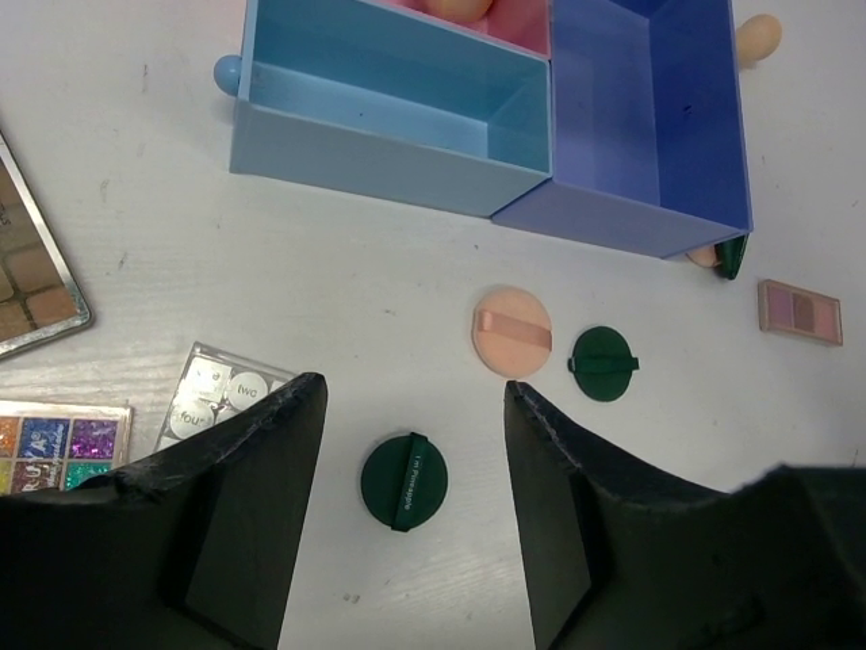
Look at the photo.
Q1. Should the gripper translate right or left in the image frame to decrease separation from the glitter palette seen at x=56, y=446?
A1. Left

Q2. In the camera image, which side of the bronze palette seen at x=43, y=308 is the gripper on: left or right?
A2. Right

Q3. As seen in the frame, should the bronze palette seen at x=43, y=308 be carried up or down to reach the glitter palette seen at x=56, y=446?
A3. Down

